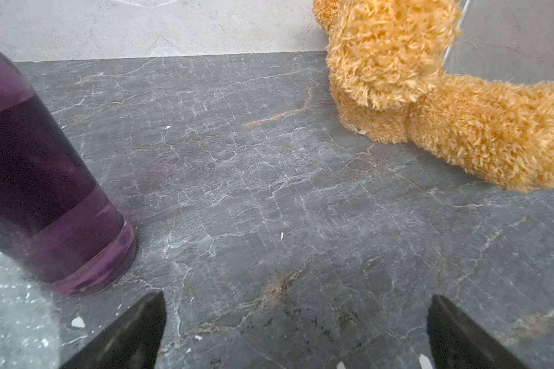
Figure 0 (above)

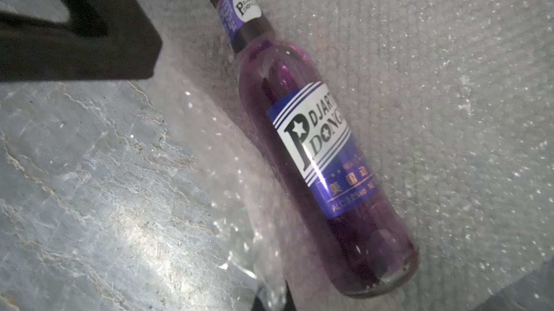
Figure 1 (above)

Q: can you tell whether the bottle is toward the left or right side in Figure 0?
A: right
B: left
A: B: left
